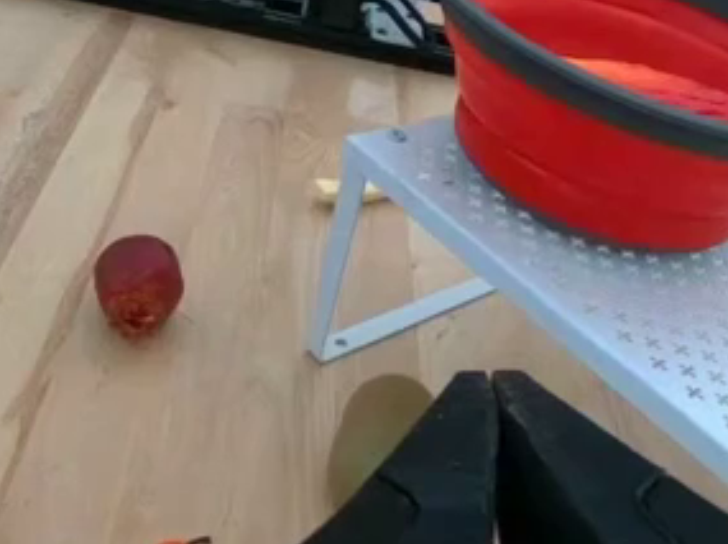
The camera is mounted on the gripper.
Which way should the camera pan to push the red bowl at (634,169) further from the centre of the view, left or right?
left
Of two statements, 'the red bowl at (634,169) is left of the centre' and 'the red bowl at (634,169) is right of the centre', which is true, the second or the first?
the second
